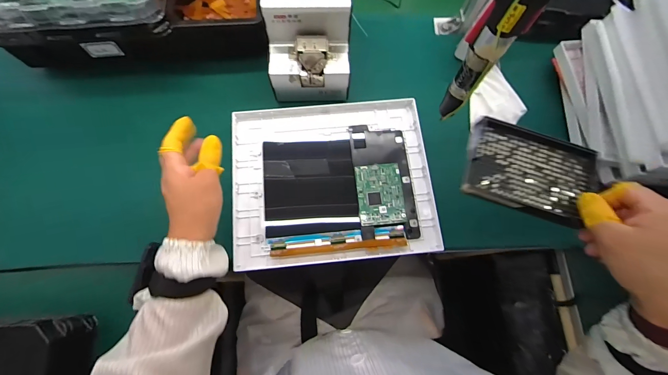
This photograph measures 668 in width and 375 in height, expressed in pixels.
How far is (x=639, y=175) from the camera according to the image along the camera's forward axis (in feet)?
1.247

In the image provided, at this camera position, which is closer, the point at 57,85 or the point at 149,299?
the point at 149,299

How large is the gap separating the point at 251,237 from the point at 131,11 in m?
0.360

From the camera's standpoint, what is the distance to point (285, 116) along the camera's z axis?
49.5 cm

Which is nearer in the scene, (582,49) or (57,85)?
(582,49)

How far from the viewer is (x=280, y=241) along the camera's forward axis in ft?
1.443

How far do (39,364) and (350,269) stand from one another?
19.35 inches

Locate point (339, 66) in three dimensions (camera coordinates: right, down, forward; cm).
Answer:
(0.8, -18.5, 45.0)

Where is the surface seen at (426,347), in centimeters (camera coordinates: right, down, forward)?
(12.5, 21.8, 39.7)

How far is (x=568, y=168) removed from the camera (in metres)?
0.325

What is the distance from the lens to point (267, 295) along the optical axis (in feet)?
2.041

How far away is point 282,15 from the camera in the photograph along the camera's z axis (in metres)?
0.409

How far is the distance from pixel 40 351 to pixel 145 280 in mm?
171

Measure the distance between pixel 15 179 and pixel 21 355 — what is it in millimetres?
280

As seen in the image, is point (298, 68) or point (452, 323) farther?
point (452, 323)

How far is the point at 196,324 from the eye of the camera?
1.069 ft

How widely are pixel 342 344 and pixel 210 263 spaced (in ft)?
0.723

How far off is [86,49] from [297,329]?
2.019ft

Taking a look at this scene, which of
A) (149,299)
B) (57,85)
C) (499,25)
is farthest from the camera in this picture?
(57,85)

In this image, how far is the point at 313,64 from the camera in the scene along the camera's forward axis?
442 millimetres

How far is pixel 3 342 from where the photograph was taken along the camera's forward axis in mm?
362

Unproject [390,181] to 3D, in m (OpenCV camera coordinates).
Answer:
(0.089, -0.009, 0.459)

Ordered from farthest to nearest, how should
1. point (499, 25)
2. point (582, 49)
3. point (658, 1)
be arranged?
point (582, 49) > point (658, 1) > point (499, 25)
